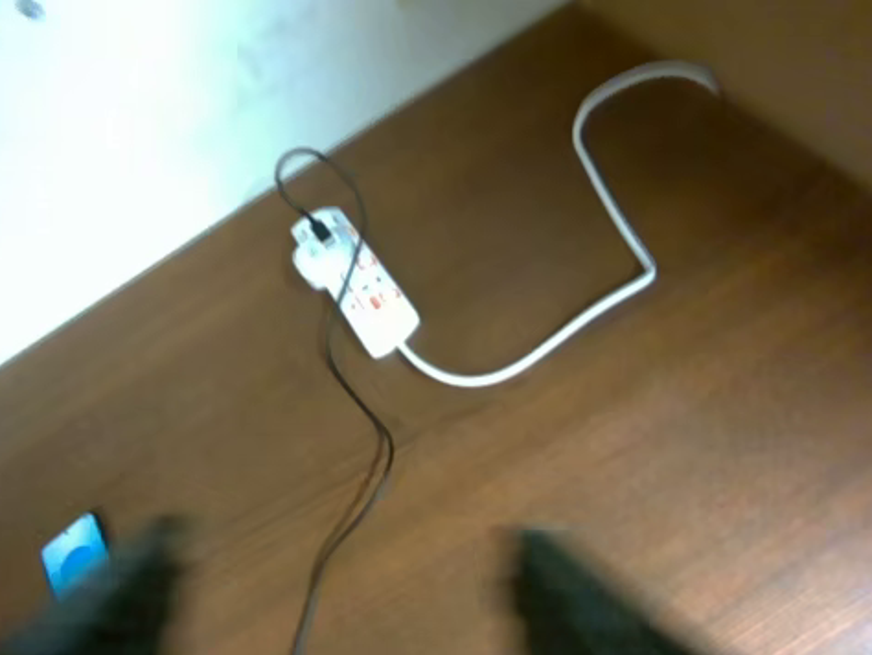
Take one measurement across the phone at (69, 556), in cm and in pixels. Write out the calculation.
True span ≈ 7.5 cm
Endpoints: (47, 576), (100, 531)
Span in the image = √((100 - 47)² + (576 - 531)²) = 70 px
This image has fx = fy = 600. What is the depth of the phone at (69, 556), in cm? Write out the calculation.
Distance from the camera = focal length · true span / span in the image = 600 · 7.5 / 70 = 64.3 cm
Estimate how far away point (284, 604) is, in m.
0.556
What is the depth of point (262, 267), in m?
0.751
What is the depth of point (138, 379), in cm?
72.9
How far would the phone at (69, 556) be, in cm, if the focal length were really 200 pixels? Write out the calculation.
Distance from the camera = focal length · true span / span in the image = 200 · 7.5 / 70 = 21.4 cm
